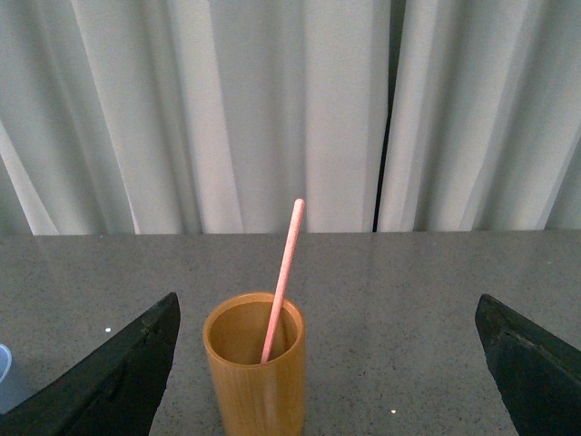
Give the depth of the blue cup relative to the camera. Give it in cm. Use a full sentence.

The distance from the camera to the blue cup is 30.5cm.

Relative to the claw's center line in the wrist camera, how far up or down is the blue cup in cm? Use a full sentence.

In the wrist camera image, the vertical offset of the blue cup from the gripper's pointing line is 20.6cm down.

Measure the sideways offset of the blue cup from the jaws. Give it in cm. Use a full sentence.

The off-center distance of the blue cup from the gripper centerline is 24.3cm to the left.

